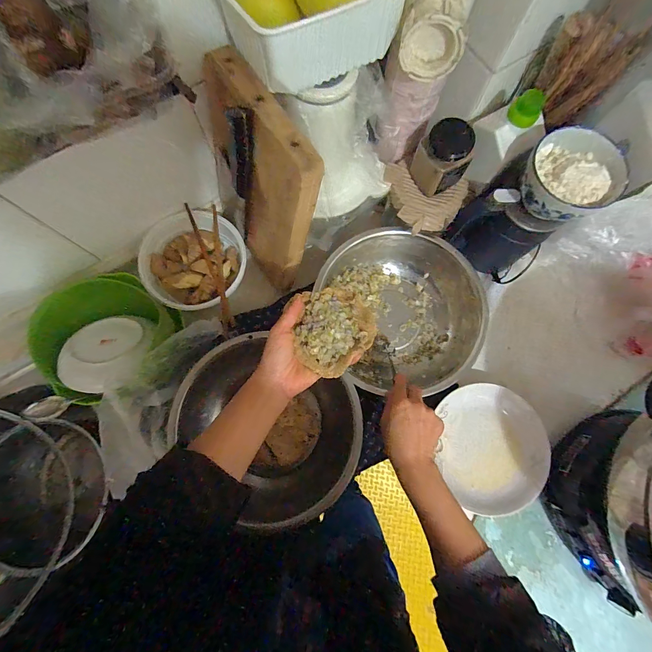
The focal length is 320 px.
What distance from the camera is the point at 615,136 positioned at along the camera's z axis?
1.322 ft

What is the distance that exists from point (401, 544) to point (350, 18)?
87.5 centimetres

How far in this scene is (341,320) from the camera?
0.380 meters

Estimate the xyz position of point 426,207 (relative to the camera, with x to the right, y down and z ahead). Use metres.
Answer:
(0.156, -0.184, 0.491)

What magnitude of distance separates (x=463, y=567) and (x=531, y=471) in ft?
0.884

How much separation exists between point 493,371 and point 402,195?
34.6 cm

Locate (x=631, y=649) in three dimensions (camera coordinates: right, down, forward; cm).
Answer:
(45.2, 47.9, 47.1)

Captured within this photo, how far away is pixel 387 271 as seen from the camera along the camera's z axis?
583 mm

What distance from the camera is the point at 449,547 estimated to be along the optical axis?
1.064 feet

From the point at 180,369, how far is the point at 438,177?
0.461 meters

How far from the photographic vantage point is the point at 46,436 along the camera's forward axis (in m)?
0.628

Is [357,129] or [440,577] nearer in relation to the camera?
[440,577]

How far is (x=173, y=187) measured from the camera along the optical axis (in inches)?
20.37

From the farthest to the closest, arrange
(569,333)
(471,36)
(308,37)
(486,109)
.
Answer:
(569,333) > (486,109) > (471,36) > (308,37)

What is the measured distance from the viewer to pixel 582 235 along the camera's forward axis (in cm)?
48.7

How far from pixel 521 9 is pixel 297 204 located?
326 millimetres

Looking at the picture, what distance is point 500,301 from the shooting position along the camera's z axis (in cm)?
58.8

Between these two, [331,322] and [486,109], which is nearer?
[331,322]

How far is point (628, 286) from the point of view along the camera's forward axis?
0.545 meters

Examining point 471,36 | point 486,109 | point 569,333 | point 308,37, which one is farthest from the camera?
point 569,333

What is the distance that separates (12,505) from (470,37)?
1.064 metres

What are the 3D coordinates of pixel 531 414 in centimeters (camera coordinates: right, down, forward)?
(32.9, 14.1, 51.0)

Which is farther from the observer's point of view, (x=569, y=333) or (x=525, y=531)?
(x=569, y=333)
